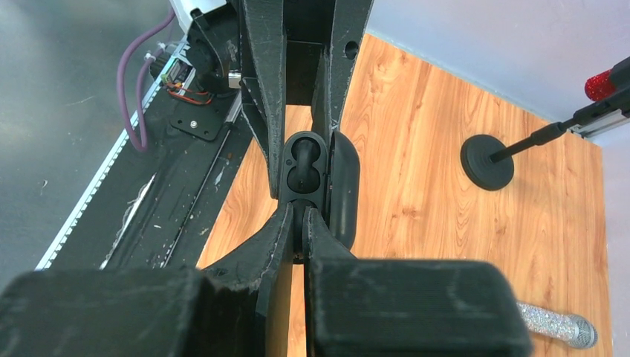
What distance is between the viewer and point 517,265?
550 millimetres

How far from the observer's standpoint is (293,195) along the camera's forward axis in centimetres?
15.7

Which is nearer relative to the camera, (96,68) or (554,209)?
(96,68)

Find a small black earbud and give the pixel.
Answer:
(301, 222)

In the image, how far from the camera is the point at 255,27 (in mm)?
157

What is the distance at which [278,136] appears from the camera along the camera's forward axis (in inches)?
6.61

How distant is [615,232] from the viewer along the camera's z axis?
0.615 m

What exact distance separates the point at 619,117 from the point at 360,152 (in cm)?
60.2

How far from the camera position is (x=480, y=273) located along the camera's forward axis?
0.109 ft

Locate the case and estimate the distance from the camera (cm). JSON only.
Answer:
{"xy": [292, 187], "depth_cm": 15.7}

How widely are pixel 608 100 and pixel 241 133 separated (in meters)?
0.493

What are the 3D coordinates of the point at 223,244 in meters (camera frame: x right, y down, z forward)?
(-0.120, 0.092, 0.435)

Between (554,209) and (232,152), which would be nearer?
(232,152)

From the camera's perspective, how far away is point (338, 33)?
165 mm

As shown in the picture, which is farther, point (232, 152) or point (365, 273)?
point (232, 152)

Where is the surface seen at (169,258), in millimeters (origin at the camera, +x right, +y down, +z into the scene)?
(-186, 107, 415)

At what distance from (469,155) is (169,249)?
521mm

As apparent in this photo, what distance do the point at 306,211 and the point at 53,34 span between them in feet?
1.781

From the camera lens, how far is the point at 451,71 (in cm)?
70.8
